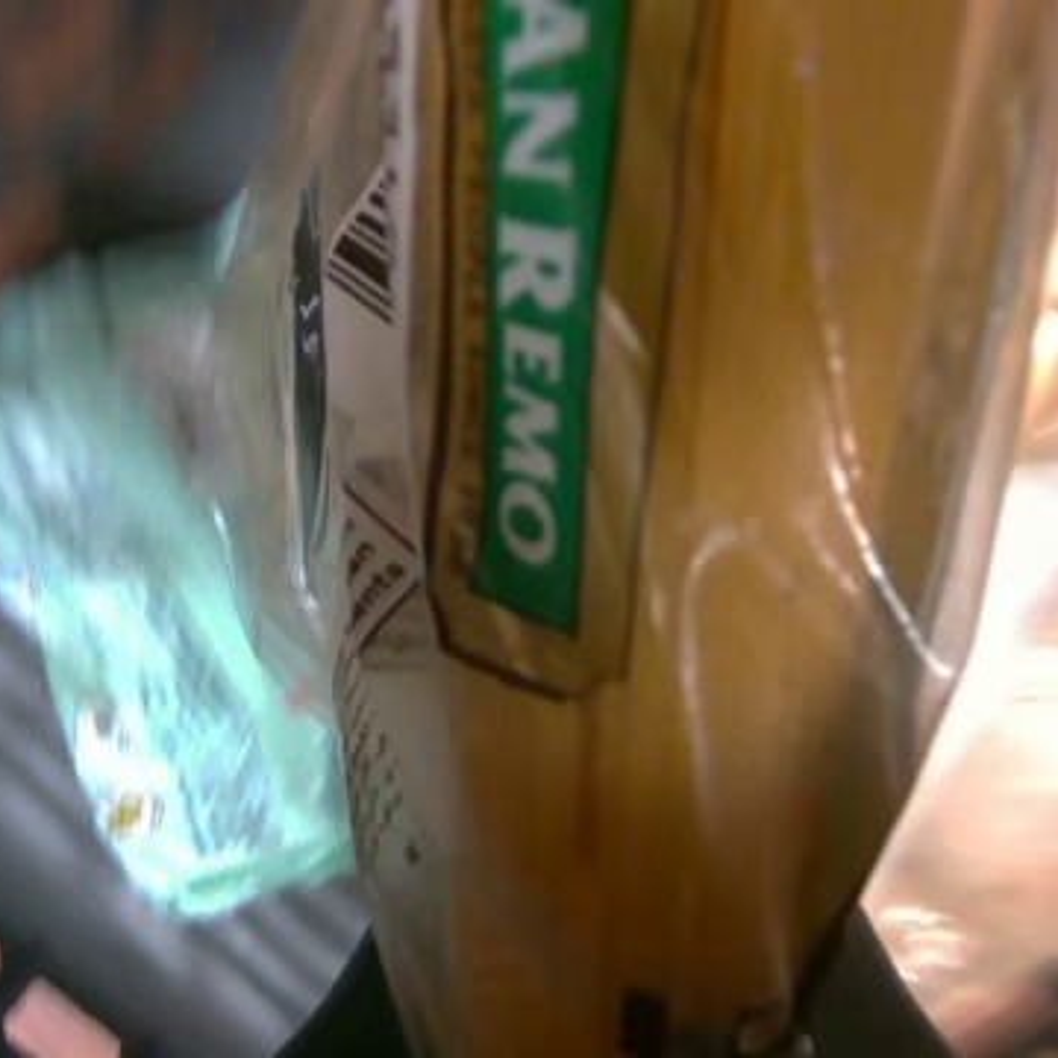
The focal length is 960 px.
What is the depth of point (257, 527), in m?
0.17
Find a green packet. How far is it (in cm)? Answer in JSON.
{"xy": [45, 465], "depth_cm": 16.5}
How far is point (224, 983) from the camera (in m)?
0.23
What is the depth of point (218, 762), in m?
0.19
